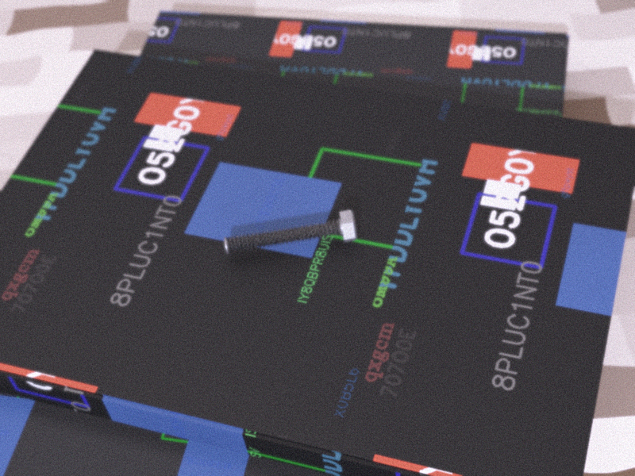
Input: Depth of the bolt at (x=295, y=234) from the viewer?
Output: The bolt at (x=295, y=234) sits 28.4 cm from the camera.
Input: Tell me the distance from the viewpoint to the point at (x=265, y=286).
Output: Along the camera's viewing axis, the point at (x=265, y=286) is 28.0 cm out.
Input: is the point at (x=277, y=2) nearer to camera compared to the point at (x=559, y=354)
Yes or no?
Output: no
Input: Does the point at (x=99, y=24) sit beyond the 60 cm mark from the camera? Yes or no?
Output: no
